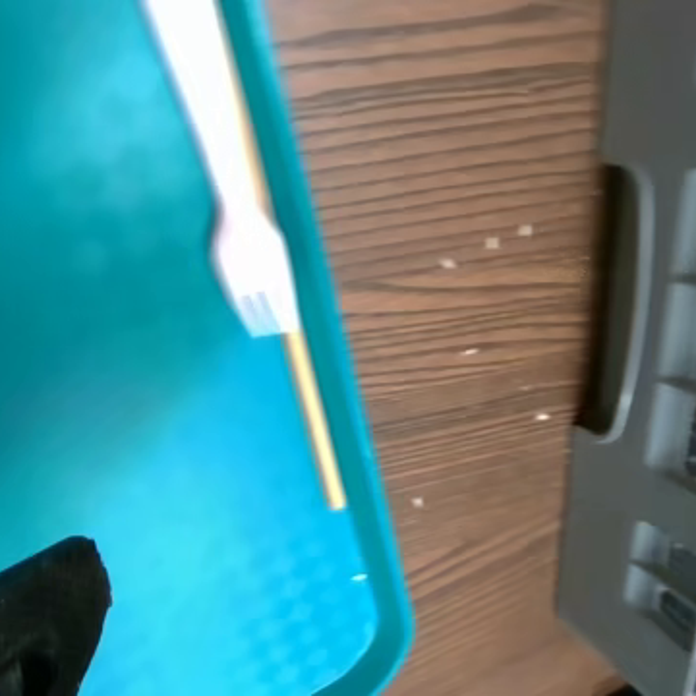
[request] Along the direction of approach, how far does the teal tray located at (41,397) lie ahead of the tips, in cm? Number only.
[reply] 12.6
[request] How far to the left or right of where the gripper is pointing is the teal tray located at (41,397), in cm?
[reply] 13.3 left
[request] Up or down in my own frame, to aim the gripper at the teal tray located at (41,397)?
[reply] down
